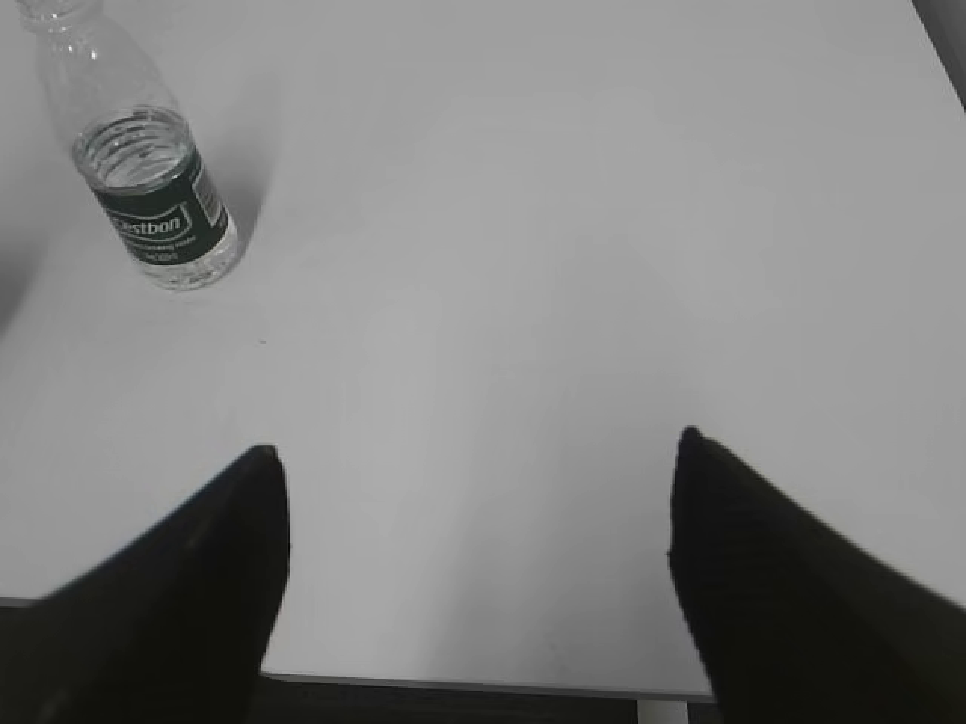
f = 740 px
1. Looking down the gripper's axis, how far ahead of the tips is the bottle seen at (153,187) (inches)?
10 in
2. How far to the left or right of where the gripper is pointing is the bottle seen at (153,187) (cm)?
left by 15 cm
